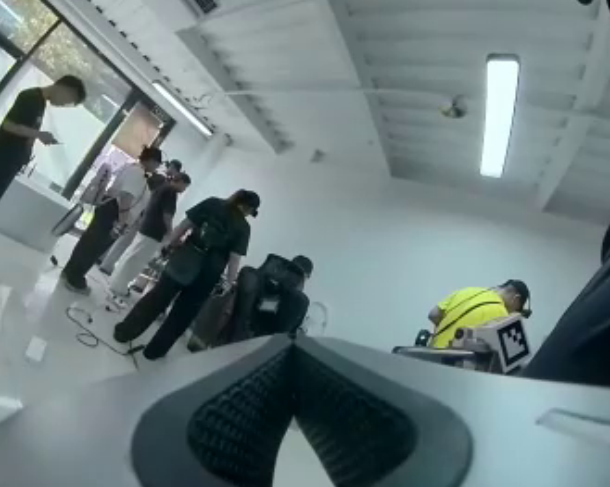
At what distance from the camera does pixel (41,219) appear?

around 222.5 centimetres

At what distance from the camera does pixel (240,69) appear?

around 277.0 centimetres

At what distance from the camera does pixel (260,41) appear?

around 223.2 centimetres

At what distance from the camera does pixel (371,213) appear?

around 322.4 centimetres

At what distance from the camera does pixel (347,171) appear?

around 356.5 centimetres

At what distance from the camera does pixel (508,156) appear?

around 227.5 centimetres

